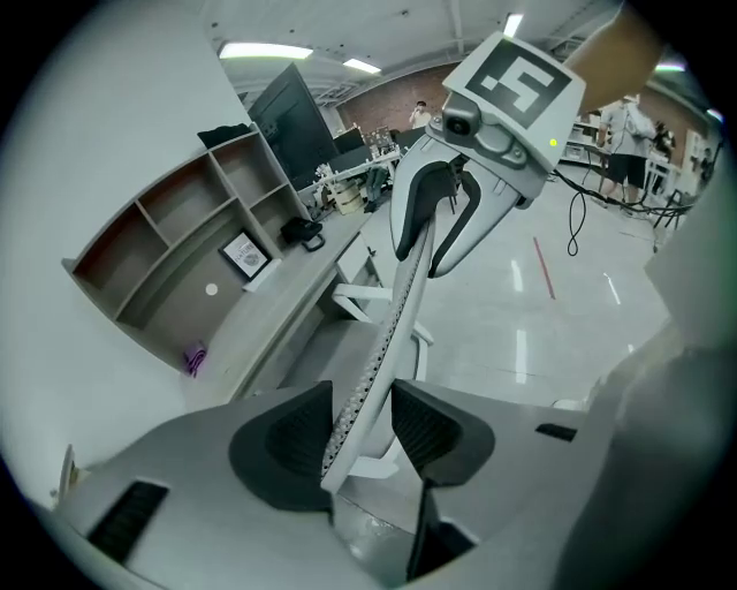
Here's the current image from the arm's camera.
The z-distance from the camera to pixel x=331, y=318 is 0.98 meters.
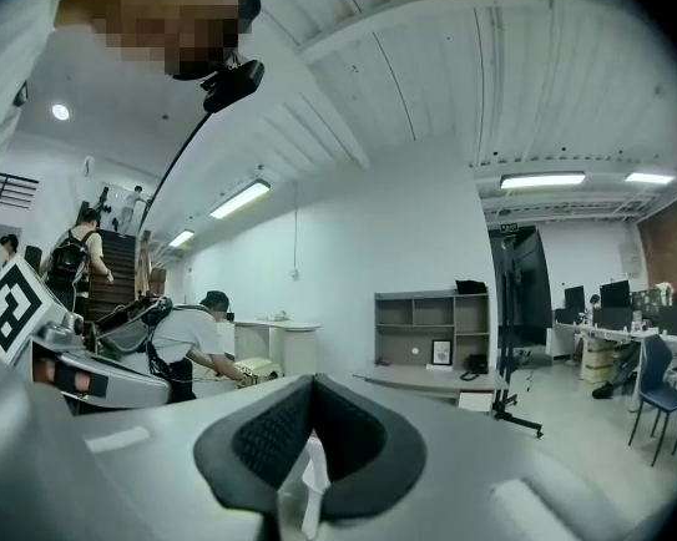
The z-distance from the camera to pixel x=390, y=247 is 1.70 meters.
